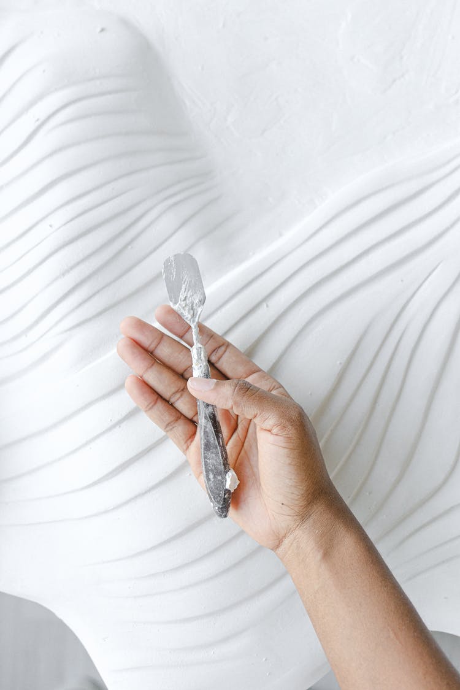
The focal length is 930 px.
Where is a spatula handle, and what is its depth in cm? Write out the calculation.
Position in the image: (211, 443)
Endpoints: (197, 345), (222, 516)
Span in pixels = sqrt((222 - 197)^2 + (516 - 345)^2) = 173 px
Physical span: about 11.3 cm
Distance from the camera = focal length * physical span / span in pixels = 930 * 11.3 / 173 = 60.7 cm
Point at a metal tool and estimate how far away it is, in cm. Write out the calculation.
Position in the image: (208, 415)
Endpoints: (179, 254), (225, 517)
Span in pixels = sqrt((225 - 179)^2 + (517 - 254)^2) = 267 px
Physical span: about 17.5 cm
Distance from the camera = focal length * physical span / span in pixels = 930 * 17.5 / 267 = 61.0 cm
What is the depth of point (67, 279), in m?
0.662
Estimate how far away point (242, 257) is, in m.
0.710
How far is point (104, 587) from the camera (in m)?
0.668
